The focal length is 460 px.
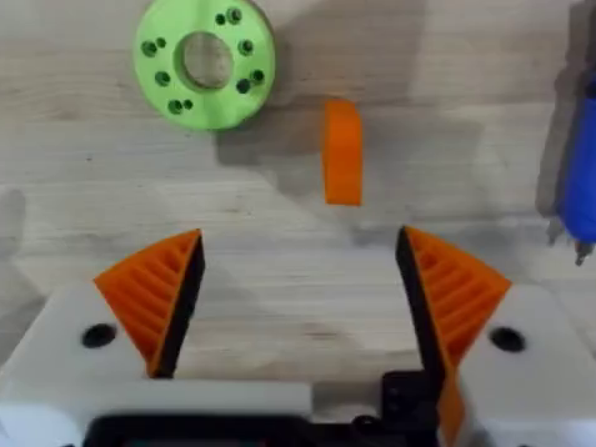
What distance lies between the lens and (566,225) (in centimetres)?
32.4

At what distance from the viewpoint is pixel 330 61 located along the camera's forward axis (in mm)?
304

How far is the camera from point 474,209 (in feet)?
1.150

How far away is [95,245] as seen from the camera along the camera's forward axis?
0.368 meters

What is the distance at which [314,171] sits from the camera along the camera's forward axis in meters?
0.338

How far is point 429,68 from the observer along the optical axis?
1.001ft

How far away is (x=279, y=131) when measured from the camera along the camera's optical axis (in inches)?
12.80

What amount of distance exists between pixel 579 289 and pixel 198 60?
351mm

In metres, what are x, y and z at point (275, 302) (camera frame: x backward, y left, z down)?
(-0.392, 0.019, 0.068)

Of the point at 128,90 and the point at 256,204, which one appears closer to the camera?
the point at 128,90

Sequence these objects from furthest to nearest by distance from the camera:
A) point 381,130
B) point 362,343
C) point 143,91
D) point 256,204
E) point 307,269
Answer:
point 362,343, point 307,269, point 256,204, point 381,130, point 143,91

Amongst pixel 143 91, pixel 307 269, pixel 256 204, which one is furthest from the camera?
pixel 307 269

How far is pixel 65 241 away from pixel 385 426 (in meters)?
0.335

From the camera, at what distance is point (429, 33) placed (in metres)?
0.296

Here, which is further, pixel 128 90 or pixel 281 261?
pixel 281 261

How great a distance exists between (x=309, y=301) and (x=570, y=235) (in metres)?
0.213

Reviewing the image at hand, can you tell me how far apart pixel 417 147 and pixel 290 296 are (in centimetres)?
16.1

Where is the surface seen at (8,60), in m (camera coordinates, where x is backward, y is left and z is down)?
(-0.305, 0.197, -0.111)

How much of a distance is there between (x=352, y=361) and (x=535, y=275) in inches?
6.80

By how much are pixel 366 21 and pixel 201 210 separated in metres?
0.179

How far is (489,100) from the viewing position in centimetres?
31.4

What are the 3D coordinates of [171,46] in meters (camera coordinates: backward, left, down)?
(-0.282, 0.079, -0.110)

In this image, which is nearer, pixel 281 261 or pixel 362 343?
pixel 281 261
